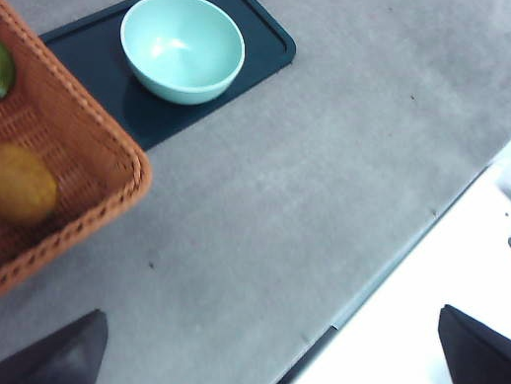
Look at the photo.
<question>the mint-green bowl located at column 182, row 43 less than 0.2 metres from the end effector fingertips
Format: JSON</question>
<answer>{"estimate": false}</answer>
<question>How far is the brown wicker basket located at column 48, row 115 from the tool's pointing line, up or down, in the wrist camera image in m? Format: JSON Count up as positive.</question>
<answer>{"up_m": 0.010}</answer>
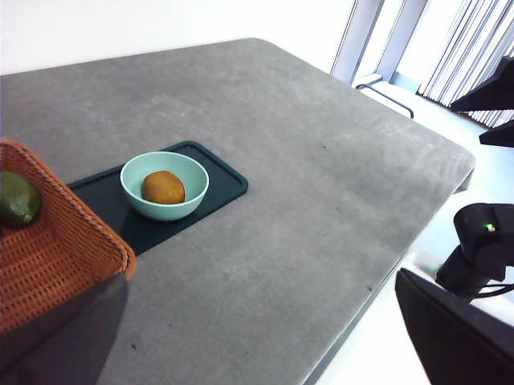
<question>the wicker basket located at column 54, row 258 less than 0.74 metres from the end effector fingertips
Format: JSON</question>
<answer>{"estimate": true}</answer>
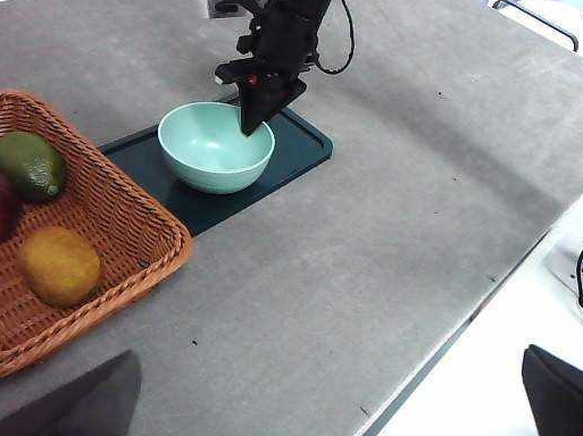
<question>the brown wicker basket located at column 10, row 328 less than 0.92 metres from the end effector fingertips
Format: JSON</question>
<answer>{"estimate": true}</answer>
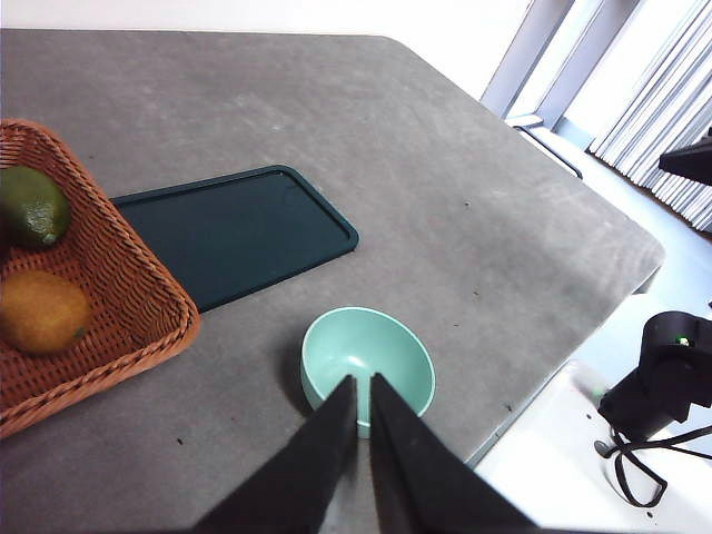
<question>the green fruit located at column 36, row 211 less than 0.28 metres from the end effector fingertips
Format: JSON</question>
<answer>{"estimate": false}</answer>
